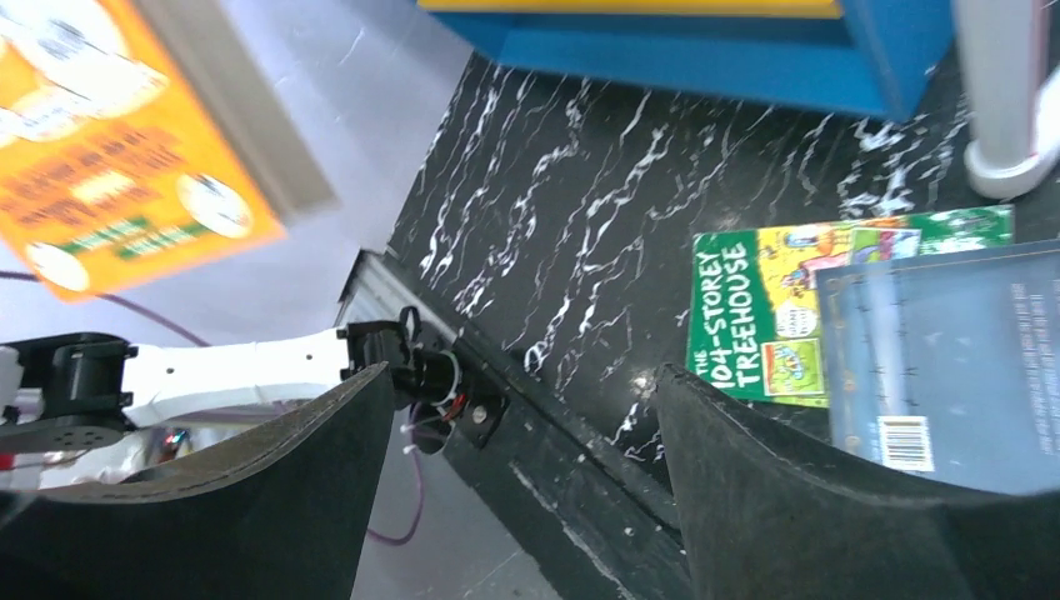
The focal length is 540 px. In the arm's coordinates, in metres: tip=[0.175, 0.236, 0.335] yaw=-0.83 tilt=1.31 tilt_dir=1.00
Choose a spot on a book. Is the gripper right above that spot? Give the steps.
Book: at (753, 313)
Spot straight below the gripper: (830, 439)
Error right in the image ≈ -0.031 m
Error up in the image ≈ 0.093 m
Image right, in the arm's axes = (cos(yaw), sin(yaw)) = (cos(-0.83), sin(-0.83)) = (0.675, -0.738)
Image up, in the arm's axes = (-sin(yaw), cos(yaw)) = (0.738, 0.675)
Move = error right × image right + error up × image up = -0.031 × (0.675, -0.738) + 0.093 × (0.738, 0.675) = (0.048, 0.086) m
New position = tip + move = (0.175, 0.236) + (0.048, 0.086) = (0.223, 0.322) m
Length of the move = √(0.048² + 0.086²) = 0.098 m
Lined up (within 0.02 m)? 0.098 ≥ 0.02, so no
